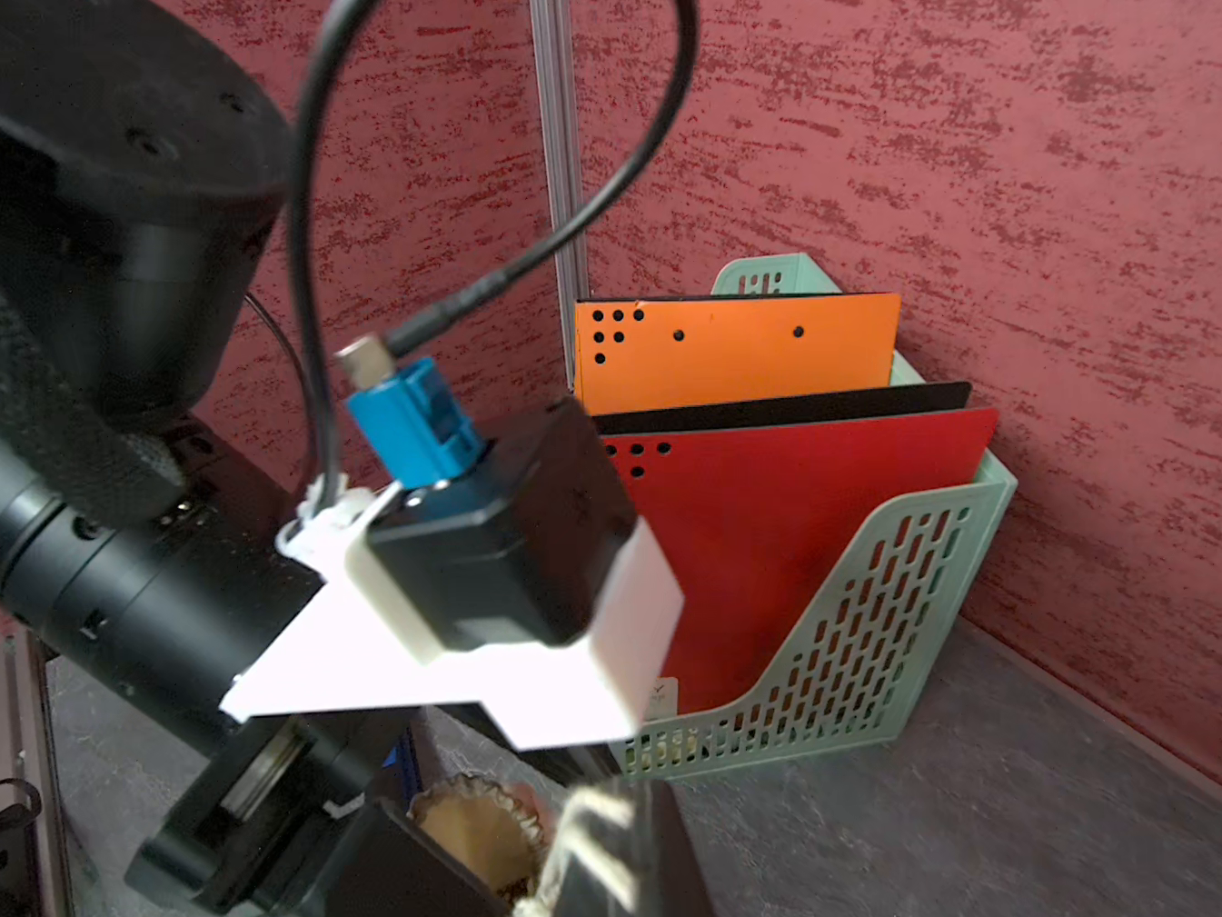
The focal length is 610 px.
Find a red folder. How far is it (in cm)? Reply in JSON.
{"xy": [759, 496], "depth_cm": 35.6}
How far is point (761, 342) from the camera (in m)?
0.447
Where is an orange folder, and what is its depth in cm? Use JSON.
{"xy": [662, 353], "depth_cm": 45.2}
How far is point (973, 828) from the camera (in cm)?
47.2
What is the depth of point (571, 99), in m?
0.748
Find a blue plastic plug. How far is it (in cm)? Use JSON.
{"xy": [420, 432], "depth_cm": 9.1}
